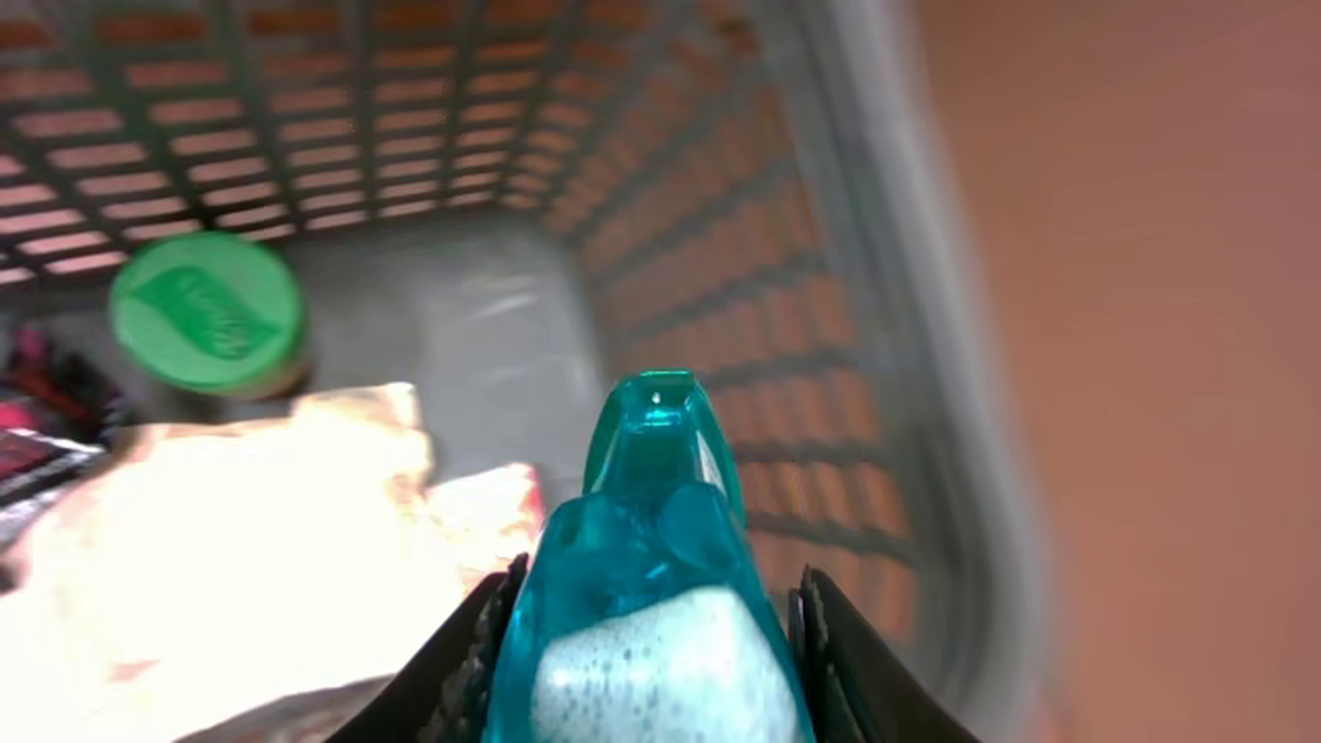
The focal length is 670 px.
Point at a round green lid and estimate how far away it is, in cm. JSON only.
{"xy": [209, 316], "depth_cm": 26.5}
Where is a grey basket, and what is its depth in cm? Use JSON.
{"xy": [686, 131], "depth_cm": 27.2}
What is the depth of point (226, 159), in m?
0.261
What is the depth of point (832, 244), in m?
0.230
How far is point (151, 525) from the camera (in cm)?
30.4
